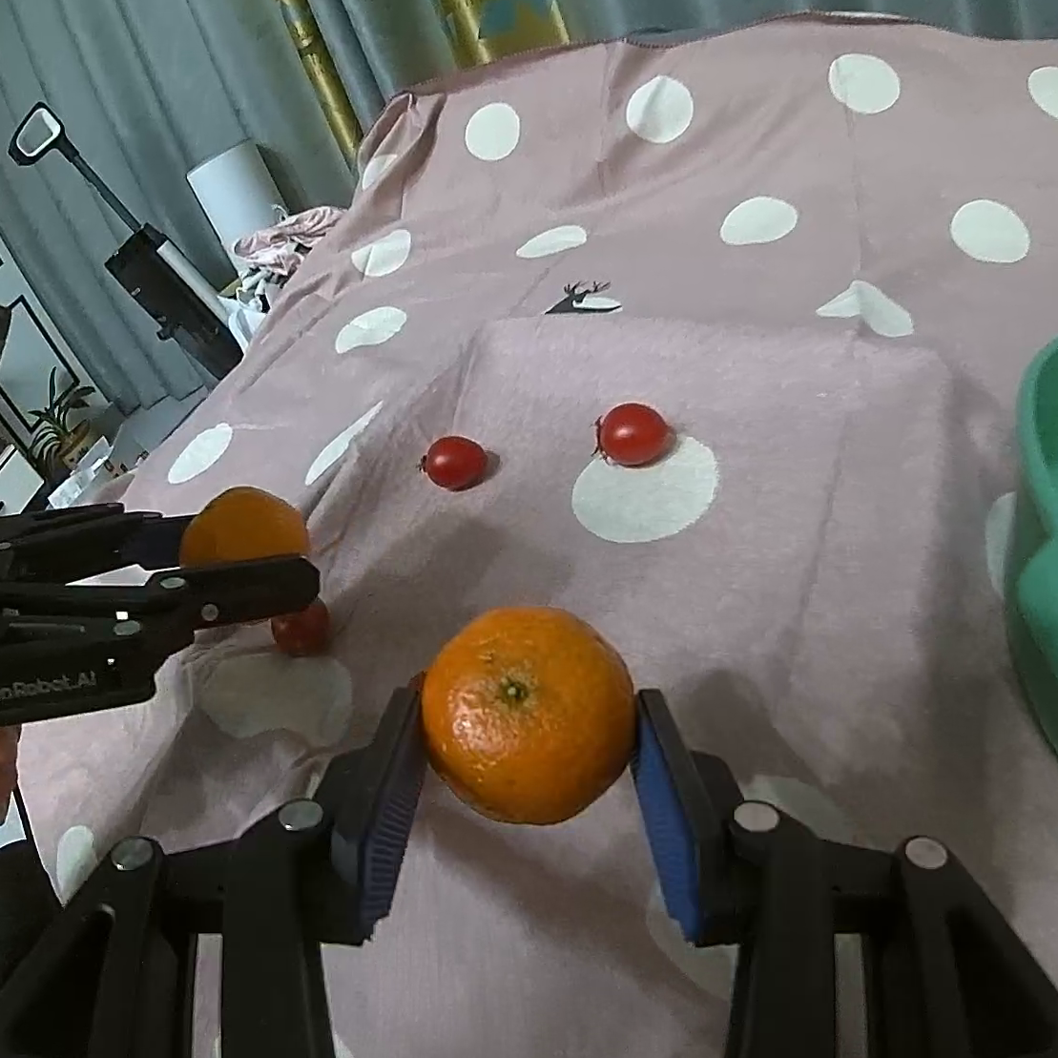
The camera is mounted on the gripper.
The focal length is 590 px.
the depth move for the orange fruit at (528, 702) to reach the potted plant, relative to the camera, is farther
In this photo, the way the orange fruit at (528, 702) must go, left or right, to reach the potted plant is left.
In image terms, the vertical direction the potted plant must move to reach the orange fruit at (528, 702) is down.
